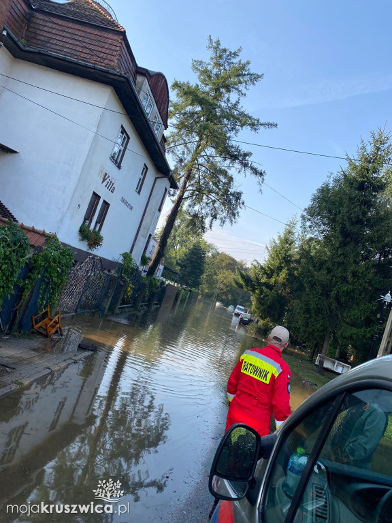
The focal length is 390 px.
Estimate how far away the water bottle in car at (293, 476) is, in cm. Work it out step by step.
Edges: (303, 448), (285, 494)
Physical size ≈ 22.0 cm
Apparent size = √((303 - 285)² + (494 - 448)²) = 49 px
Distance from the camera = focal length × physical size / apparent size = 390 × 22.0 / 49 = 175.1 cm
